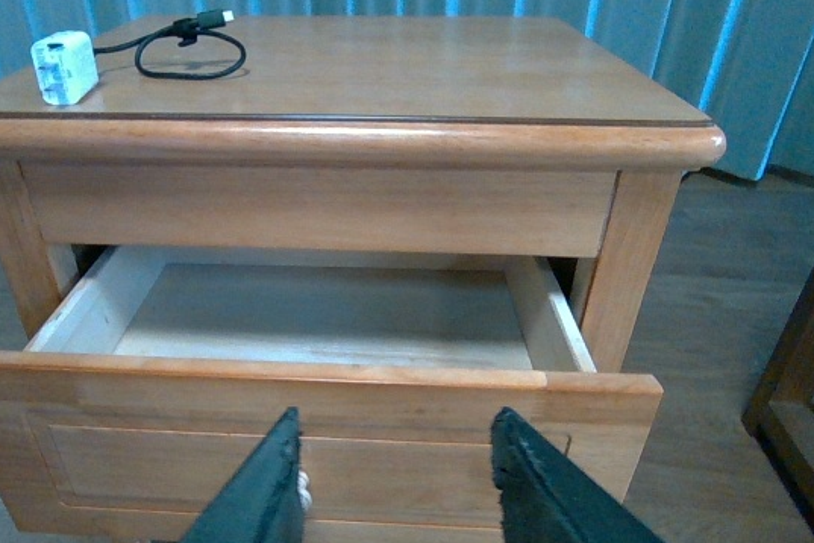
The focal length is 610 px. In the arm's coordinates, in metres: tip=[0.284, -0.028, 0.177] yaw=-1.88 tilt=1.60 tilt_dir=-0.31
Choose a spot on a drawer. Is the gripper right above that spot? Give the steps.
Drawer: at (109, 430)
Going straight down, the gripper lands: below the picture
Offset right in the picture ≈ -0.137 m
Offset up in the picture ≈ 0.176 m
Picture right, in the arm's axes = (cos(yaw), sin(yaw)) = (cos(-1.88), sin(-1.88)) = (-0.304, -0.953)
Picture up, in the arm's axes = (-sin(yaw), cos(yaw)) = (0.953, -0.304)
Move = offset right · picture right + offset up · picture up = -0.137 · (-0.304, -0.953) + 0.176 · (0.953, -0.304) = (0.209, 0.077) m
Target = tip + move = (0.284, -0.028) + (0.209, 0.077) = (0.493, 0.049) m
Length of the move = √(0.209² + 0.077²) = 0.223 m
Lined up (within 0.02 m)? 0.223 ≥ 0.02, so no
